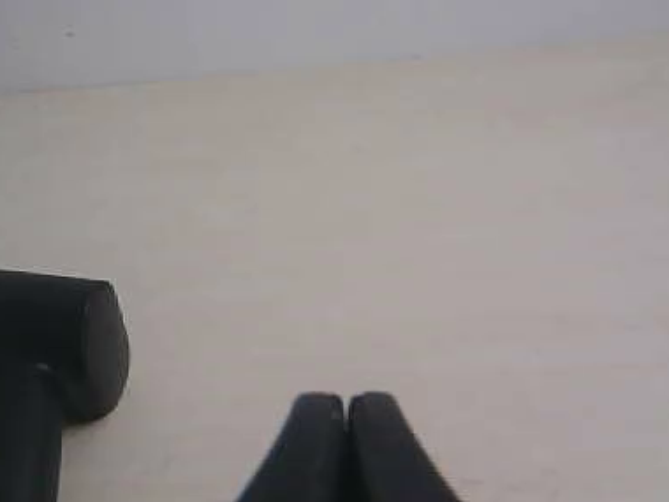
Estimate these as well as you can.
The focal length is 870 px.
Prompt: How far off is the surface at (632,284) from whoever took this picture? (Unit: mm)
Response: 446

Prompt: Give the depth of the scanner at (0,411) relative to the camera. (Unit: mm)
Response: 329

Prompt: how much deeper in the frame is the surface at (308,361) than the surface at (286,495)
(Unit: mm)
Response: 320

